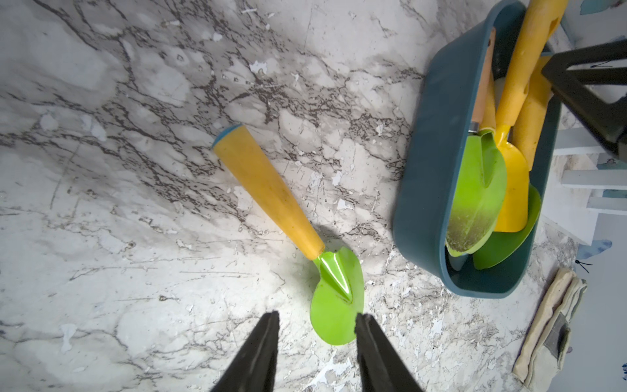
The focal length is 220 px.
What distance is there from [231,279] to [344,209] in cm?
11.0

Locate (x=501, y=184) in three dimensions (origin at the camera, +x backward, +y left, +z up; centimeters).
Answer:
(-19.7, -16.7, 1.3)

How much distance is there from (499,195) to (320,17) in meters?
0.211

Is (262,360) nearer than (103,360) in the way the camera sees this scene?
Yes

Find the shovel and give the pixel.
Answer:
(267, 189)

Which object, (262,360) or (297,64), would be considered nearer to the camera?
(262,360)

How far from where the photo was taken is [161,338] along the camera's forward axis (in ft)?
0.486

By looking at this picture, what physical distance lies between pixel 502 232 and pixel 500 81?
0.148 meters

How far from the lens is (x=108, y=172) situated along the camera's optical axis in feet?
0.421

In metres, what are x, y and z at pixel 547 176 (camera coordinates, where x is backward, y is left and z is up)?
(-0.243, -0.257, 0.025)

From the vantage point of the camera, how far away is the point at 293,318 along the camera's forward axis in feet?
0.630

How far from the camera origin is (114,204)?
0.429 ft

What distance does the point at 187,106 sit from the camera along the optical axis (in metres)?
0.143

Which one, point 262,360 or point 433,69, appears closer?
point 262,360

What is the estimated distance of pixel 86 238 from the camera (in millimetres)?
127

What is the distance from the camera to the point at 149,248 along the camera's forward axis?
0.461 feet

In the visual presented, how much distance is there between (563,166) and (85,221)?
641 mm

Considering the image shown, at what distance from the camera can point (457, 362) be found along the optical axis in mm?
321
